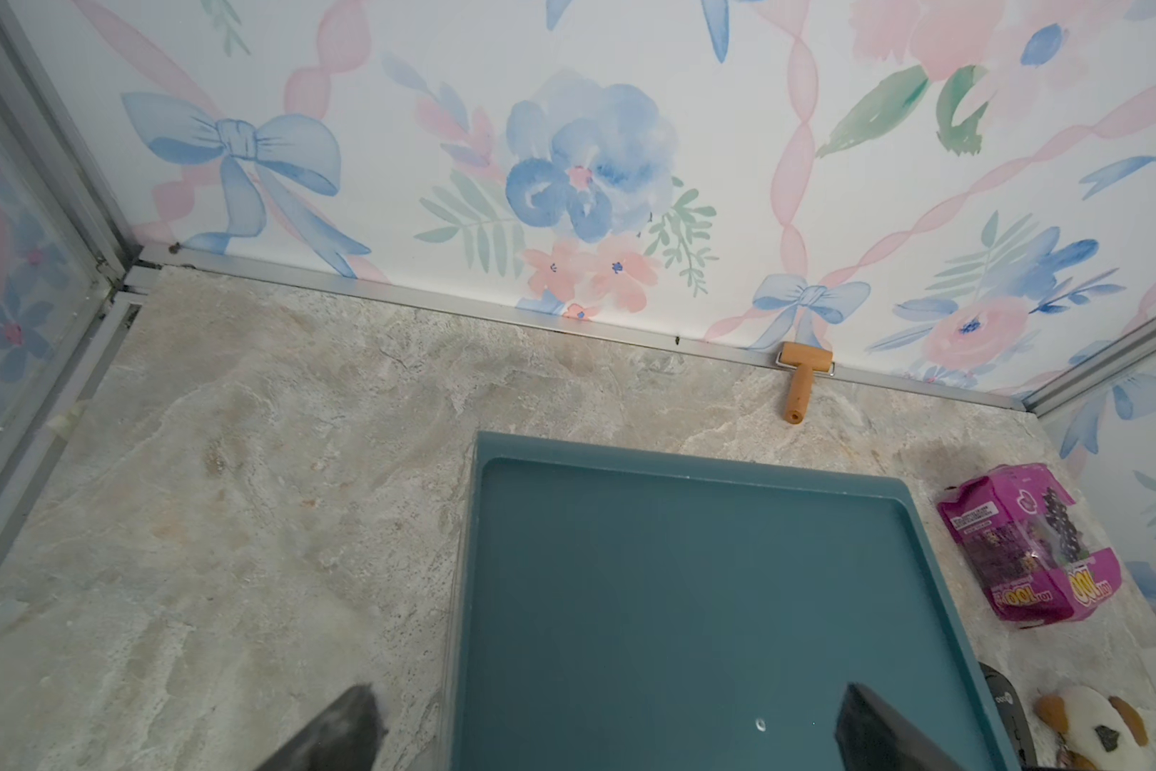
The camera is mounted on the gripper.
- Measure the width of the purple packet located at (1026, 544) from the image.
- around 0.121 m
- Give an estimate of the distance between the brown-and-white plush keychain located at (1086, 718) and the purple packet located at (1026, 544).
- around 0.151 m
